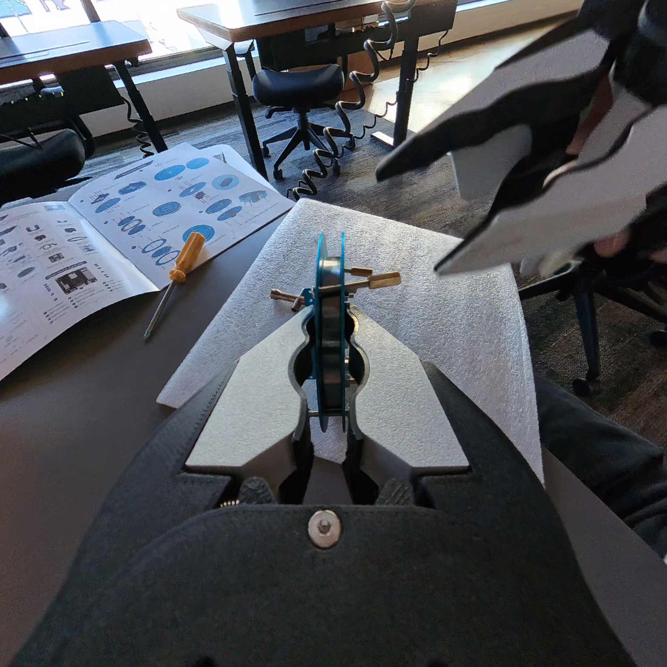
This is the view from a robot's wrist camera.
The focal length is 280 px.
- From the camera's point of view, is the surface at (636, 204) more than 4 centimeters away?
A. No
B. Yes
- B
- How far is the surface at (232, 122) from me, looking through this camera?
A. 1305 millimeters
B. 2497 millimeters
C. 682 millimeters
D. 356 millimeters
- B
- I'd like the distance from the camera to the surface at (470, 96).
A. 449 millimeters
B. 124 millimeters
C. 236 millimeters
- B
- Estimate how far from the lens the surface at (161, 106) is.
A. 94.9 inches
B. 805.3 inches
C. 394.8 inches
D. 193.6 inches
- A
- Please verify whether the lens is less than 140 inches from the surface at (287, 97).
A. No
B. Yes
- B
